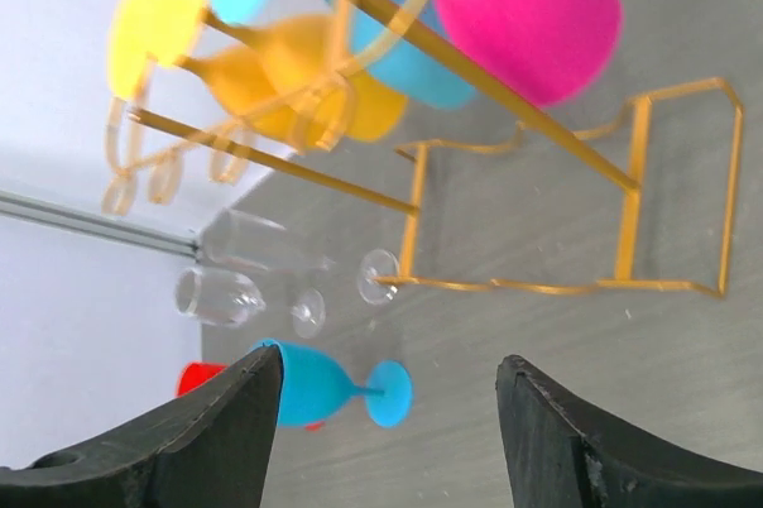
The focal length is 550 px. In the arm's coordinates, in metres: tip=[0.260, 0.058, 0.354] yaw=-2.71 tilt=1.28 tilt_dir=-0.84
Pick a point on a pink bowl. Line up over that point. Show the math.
Pink bowl: pixel (537, 37)
Where the gripper would land: (735, 414)
Error right in the picture ≈ -0.004 m
Error up in the picture ≈ 0.175 m
Picture right, in the arm's axes = (cos(yaw), sin(yaw)) = (cos(-2.71), sin(-2.71)) = (-0.908, -0.418)
Picture up, in the arm's axes = (-sin(yaw), cos(yaw)) = (0.418, -0.908)
Move = error right × picture right + error up × picture up = -0.004 × (-0.908, -0.418) + 0.175 × (0.418, -0.908) = (0.077, -0.157) m
Goal = tip + move = (0.260, 0.058) + (0.077, -0.157) = (0.337, -0.099) m
Length of the move = √(0.077² + (-0.157)²) = 0.175 m
Lined up before the move (within 0.02 m)? 0.175 ≥ 0.02, so no
